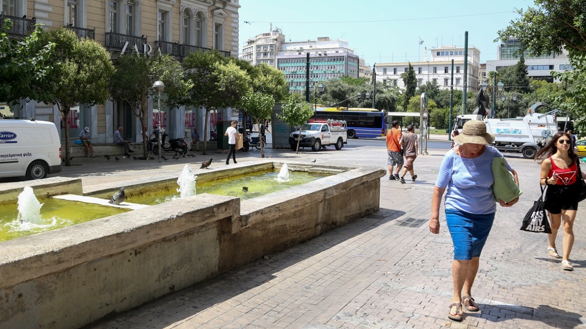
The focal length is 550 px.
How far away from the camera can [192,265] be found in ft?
18.2

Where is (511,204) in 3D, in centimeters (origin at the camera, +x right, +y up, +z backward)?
(207, -38, -518)

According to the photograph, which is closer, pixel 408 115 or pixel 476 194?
pixel 476 194

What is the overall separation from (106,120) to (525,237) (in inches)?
957

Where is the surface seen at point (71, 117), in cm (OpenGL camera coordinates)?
(-1086, 233, -2692)

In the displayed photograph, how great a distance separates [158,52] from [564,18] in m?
18.7

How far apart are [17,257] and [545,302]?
477 cm

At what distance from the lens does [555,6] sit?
11.9m

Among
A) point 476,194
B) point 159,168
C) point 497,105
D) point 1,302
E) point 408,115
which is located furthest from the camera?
point 497,105

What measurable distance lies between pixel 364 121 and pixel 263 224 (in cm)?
4753

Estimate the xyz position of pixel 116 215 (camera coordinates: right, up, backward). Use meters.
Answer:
(-1.66, -0.48, -5.16)

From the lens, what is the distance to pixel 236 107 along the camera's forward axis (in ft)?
96.3

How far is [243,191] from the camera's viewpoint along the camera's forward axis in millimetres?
9594

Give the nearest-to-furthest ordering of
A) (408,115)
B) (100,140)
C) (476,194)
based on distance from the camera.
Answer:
(476,194), (100,140), (408,115)

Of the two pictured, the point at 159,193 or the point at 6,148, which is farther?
the point at 6,148

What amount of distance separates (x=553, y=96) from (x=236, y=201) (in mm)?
7935

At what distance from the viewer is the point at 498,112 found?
74.8 metres

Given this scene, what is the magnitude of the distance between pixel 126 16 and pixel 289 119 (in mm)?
10471

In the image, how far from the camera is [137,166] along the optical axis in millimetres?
21922

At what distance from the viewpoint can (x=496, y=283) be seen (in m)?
6.09

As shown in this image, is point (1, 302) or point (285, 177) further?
point (285, 177)

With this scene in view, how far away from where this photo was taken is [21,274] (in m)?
3.76

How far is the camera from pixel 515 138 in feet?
101
